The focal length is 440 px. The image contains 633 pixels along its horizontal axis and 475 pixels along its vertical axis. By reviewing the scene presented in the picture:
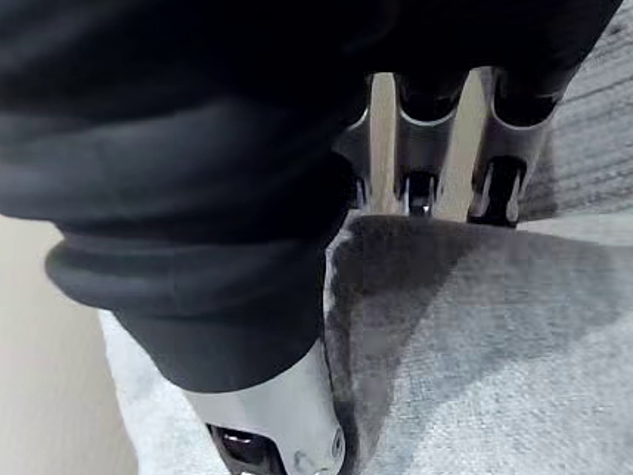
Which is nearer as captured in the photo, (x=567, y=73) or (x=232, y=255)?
(x=232, y=255)

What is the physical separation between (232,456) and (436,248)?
68 millimetres

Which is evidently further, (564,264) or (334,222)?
(564,264)

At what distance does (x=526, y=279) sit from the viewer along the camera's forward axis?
0.104m

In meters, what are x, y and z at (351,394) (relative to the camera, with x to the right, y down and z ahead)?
(0.009, 0.038, 0.104)

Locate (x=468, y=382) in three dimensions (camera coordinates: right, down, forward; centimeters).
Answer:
(3.5, 3.4, 9.8)

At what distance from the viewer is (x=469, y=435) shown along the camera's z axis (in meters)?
0.094

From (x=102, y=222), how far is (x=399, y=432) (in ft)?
0.260

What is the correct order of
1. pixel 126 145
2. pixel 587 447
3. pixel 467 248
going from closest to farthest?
pixel 126 145 < pixel 587 447 < pixel 467 248

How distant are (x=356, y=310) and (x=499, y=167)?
0.071 m

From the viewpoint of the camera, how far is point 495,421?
0.093 m

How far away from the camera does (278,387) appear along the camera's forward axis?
0.072m

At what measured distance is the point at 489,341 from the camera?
10.0 cm

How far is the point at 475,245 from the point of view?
0.110 metres

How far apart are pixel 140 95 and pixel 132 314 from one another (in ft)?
0.097

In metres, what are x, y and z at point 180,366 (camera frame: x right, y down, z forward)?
(-0.021, 0.020, 0.068)

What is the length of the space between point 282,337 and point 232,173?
27 mm

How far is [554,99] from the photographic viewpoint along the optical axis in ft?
0.372

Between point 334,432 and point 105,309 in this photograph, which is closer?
point 105,309

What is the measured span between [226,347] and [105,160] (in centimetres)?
2.9

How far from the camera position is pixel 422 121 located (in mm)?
142

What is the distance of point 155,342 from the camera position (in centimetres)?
6.6

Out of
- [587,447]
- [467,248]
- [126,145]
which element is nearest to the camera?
[126,145]
